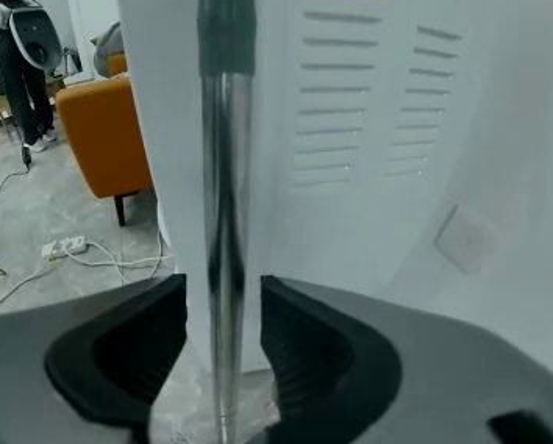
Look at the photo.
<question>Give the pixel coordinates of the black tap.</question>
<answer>This image doesn't seem to have a black tap in it.</answer>
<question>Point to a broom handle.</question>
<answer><224, 207></answer>
